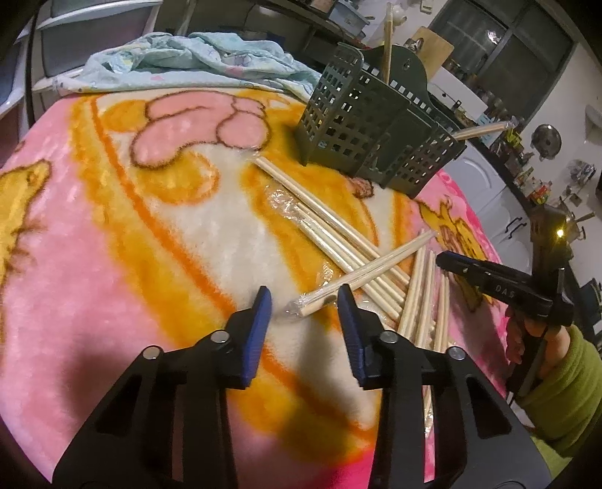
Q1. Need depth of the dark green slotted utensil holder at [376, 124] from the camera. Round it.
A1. 19 centimeters

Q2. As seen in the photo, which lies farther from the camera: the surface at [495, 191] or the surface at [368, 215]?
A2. the surface at [495, 191]

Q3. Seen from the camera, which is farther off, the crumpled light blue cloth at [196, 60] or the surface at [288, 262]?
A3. the crumpled light blue cloth at [196, 60]

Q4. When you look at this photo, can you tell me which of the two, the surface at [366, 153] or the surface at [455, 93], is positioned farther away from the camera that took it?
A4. the surface at [455, 93]

